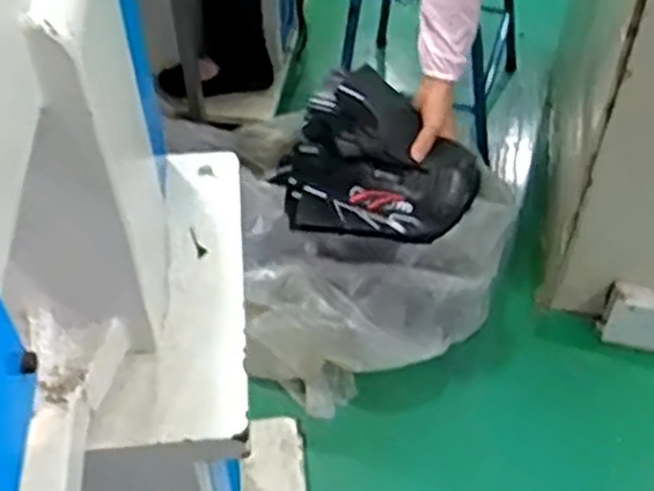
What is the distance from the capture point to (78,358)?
52.4 cm

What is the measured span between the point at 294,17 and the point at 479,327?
2.618 ft

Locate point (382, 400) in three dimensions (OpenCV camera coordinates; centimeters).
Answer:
(8.8, 24.6, 130.3)

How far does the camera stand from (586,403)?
1.282m

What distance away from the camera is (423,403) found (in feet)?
4.291

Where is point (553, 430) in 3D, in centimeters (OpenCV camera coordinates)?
(35.3, 28.7, 127.3)

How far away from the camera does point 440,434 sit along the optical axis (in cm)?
127.3

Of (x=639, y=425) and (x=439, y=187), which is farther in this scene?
(x=639, y=425)

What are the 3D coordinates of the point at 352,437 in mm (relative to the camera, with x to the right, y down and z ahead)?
(39, 292, 1250)

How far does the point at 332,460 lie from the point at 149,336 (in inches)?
27.46

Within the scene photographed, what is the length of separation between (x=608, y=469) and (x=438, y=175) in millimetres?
523

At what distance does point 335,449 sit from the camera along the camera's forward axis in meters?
1.228

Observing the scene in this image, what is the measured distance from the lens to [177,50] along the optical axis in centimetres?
149.5

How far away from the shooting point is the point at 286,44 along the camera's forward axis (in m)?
1.677

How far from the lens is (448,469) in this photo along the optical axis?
4.054 ft

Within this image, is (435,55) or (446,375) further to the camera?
(446,375)

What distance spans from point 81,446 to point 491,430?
0.884m

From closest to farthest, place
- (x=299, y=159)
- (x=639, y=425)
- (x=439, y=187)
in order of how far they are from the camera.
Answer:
(x=439, y=187), (x=639, y=425), (x=299, y=159)

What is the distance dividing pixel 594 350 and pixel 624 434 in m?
0.135

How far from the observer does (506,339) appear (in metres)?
1.334

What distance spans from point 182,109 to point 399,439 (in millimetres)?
734

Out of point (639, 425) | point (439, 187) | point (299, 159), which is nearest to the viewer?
point (439, 187)

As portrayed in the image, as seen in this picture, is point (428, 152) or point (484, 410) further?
point (484, 410)
